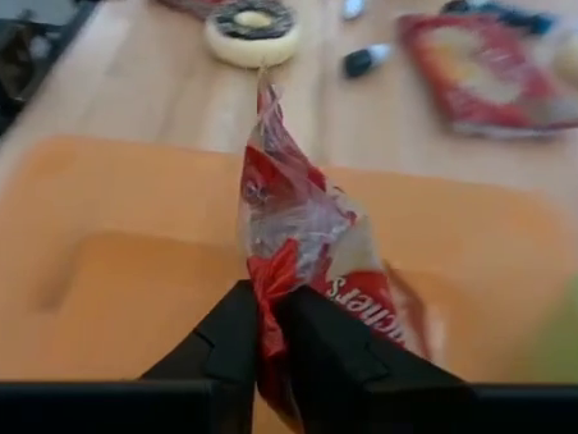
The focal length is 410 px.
> left or right for the red popcorn packet located at column 498, row 99
right
> wrist view, how much up or down to line the jaws with the red popcorn packet located at column 498, row 99? Measure in millimetres. Just the number. Use signs: + is up.
35
> What's the camera's distance to the red popcorn packet located at column 498, row 99? Measure in millimetres. Just the number.
319
